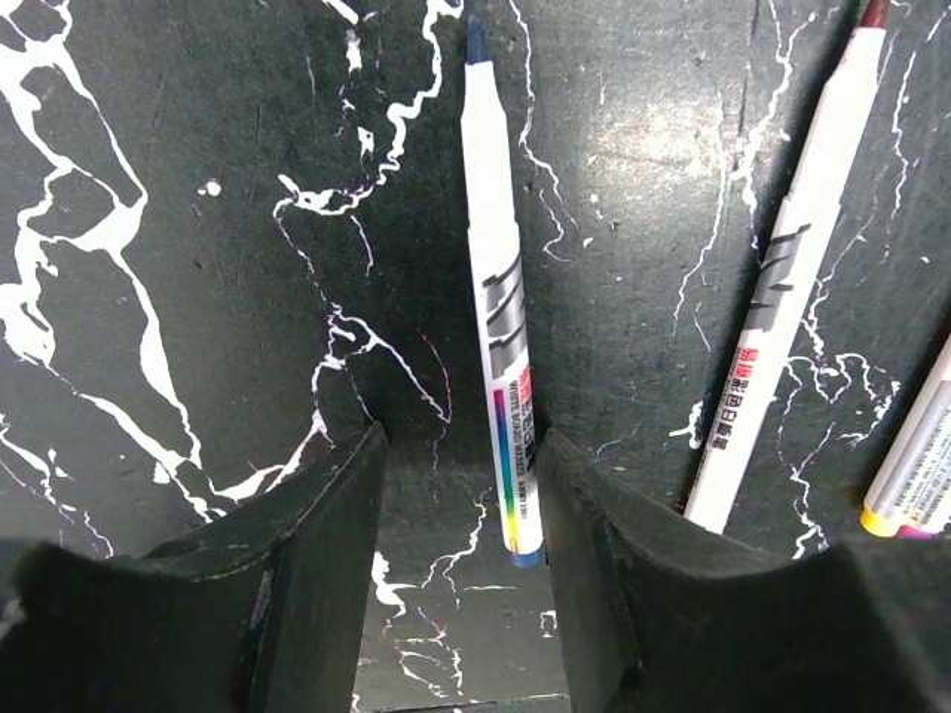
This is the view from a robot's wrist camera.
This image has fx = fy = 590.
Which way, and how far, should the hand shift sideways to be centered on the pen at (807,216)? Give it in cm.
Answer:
right: 6.7 cm
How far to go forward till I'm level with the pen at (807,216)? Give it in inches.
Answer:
approximately 0.4 in
